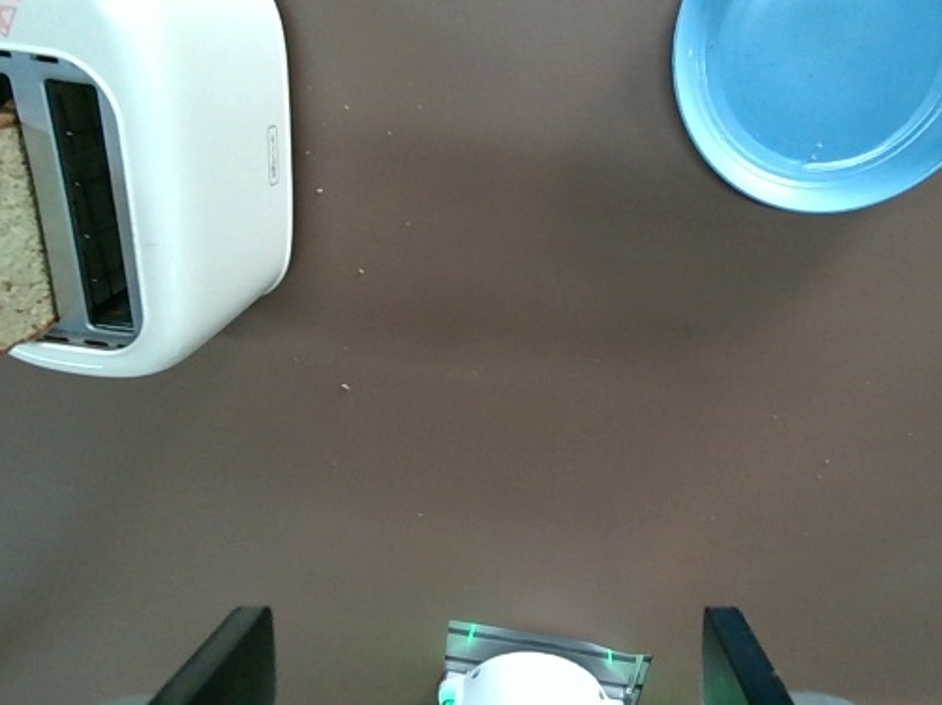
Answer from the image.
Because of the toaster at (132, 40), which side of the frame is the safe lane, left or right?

right

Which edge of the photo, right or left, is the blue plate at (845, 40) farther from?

left

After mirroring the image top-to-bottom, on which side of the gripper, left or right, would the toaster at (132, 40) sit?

left

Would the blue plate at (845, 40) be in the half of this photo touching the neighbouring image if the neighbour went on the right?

yes

